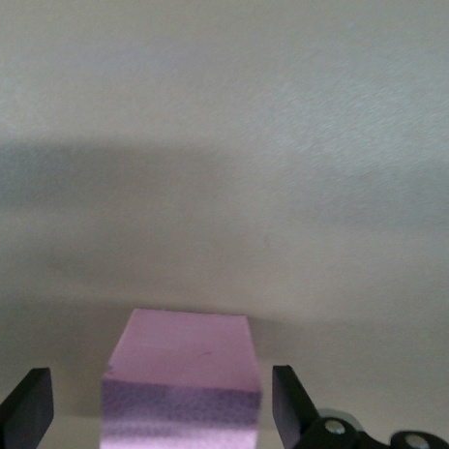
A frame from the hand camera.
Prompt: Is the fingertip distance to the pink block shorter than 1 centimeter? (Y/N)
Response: N.

